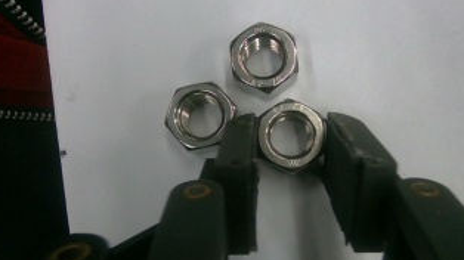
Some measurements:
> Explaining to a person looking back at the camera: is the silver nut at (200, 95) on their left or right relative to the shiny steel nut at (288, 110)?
right
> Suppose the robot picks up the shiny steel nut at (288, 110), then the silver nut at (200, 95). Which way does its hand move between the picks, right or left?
left
